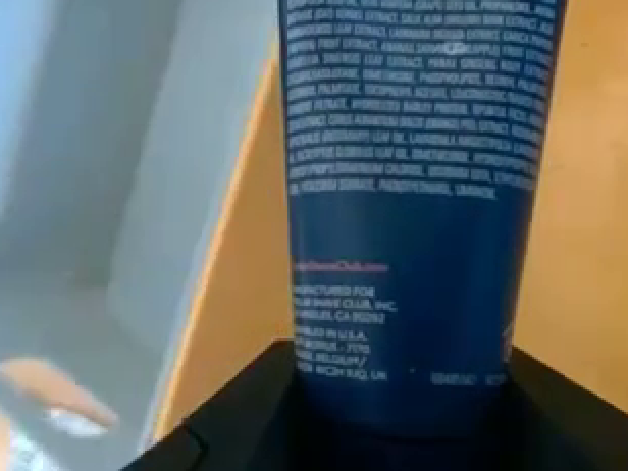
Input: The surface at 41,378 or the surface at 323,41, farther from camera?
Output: the surface at 41,378
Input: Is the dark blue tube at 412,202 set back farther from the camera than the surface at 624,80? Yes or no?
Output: no
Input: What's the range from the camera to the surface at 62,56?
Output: about 10.6 inches
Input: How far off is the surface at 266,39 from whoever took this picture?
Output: about 10.3 inches
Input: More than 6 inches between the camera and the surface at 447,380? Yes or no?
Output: no
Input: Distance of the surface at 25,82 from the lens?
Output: about 10.3 inches
